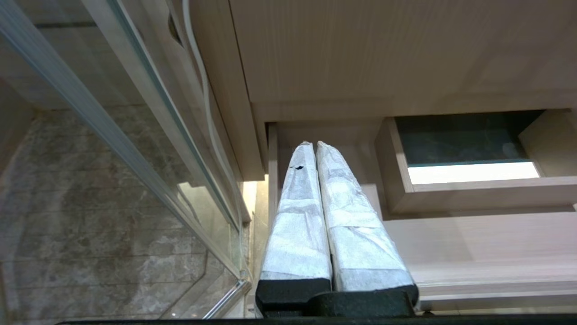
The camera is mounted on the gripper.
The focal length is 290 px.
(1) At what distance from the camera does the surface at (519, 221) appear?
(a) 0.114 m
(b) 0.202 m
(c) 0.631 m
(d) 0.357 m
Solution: c
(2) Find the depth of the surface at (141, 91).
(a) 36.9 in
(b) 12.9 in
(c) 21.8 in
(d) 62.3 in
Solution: b
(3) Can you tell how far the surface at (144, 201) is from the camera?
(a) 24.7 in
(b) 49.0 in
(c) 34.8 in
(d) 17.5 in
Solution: c
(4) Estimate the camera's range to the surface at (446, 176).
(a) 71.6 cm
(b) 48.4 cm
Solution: a
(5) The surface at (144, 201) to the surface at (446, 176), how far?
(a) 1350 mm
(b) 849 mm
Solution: b
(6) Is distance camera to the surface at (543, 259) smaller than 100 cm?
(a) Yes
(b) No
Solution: a
